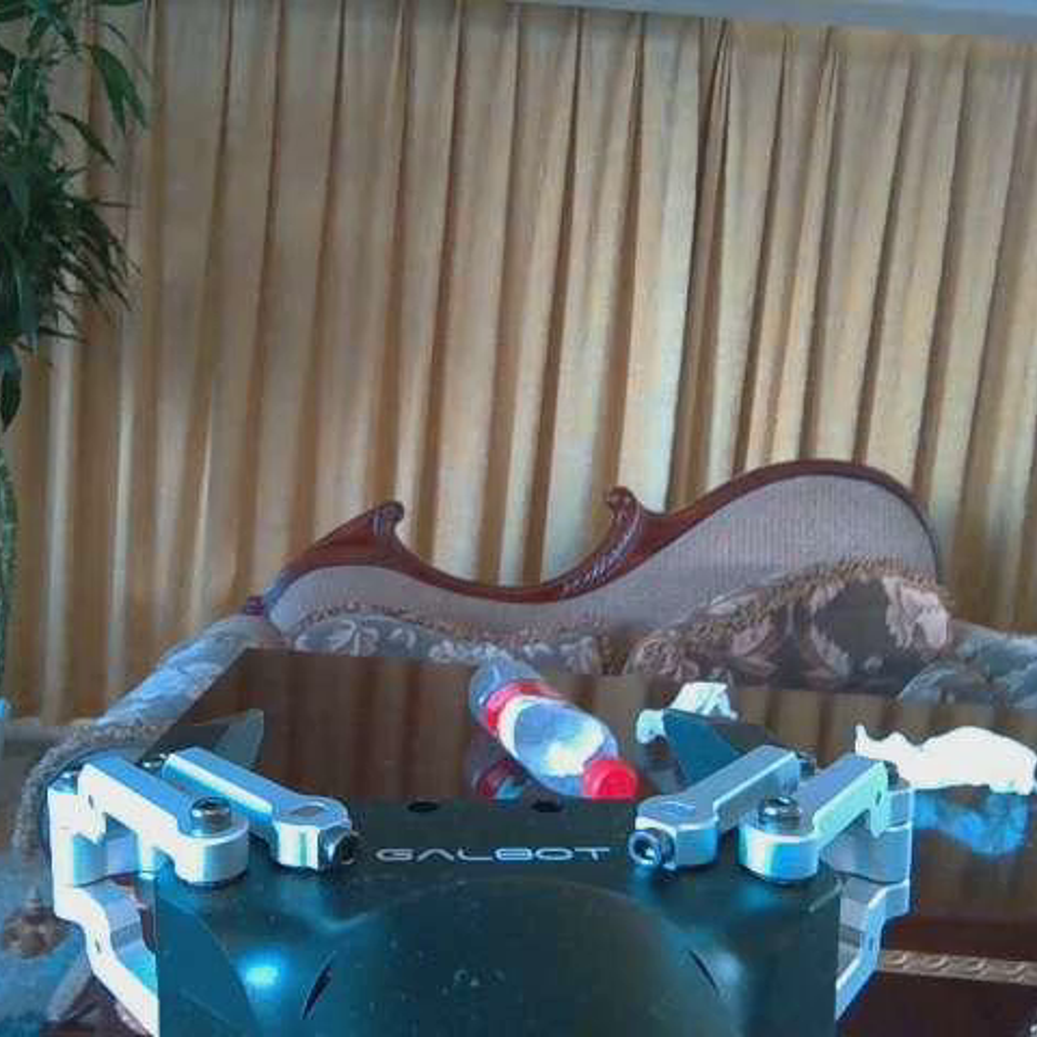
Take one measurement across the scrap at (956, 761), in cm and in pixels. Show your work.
True size ≈ 4.8 cm
Opposite edges: (955, 786), (959, 726)
Size in the image = √((959 − 955)² + (786 − 726)²) = 60 px
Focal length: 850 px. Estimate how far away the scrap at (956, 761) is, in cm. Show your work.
Distance = focal length × true size ÷ size in the image = 850 × 4.8 ÷ 60 = 68.0 cm
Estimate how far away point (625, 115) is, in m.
2.503
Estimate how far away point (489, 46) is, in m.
2.495
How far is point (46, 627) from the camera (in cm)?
263.6
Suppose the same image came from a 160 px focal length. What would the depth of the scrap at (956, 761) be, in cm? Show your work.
Distance = focal length × true size ÷ size in the image = 160 × 4.8 ÷ 60 = 12.8 cm
